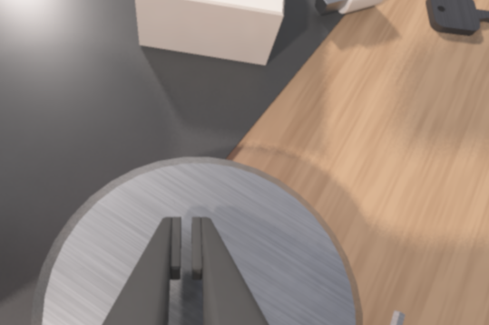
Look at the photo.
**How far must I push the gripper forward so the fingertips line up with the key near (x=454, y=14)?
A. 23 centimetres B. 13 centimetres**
B. 13 centimetres

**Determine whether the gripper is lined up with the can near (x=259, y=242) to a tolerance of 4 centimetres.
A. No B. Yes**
B. Yes

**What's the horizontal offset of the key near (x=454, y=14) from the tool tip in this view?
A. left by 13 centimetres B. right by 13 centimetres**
B. right by 13 centimetres

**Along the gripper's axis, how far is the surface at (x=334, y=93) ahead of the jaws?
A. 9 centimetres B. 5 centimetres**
A. 9 centimetres

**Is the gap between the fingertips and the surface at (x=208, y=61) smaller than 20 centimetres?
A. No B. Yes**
B. Yes

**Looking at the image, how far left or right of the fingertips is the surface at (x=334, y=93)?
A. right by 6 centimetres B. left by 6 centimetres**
A. right by 6 centimetres

